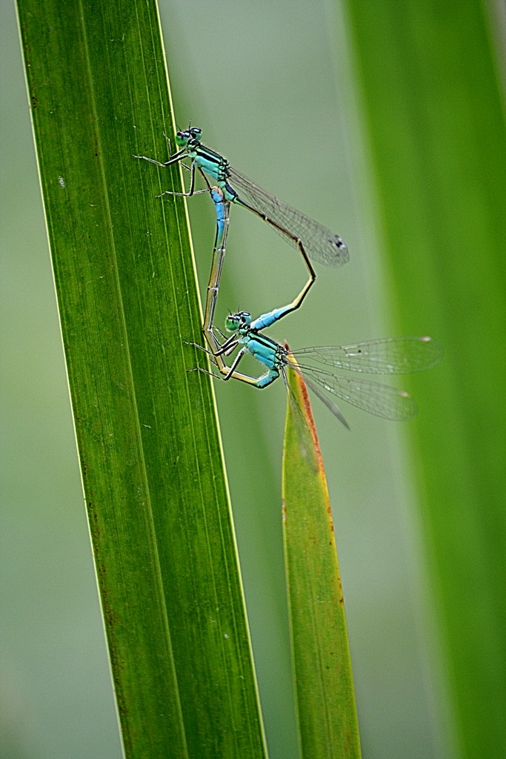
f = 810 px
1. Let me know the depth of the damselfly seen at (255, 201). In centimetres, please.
about 9.1 cm
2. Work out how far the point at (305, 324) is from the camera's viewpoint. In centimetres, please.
about 12.3 cm
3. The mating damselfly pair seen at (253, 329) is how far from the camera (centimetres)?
about 8.7 cm
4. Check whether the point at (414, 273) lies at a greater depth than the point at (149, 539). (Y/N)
Y
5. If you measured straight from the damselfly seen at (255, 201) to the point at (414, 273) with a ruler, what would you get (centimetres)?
about 2.1 cm
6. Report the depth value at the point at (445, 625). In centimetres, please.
about 8.2 cm
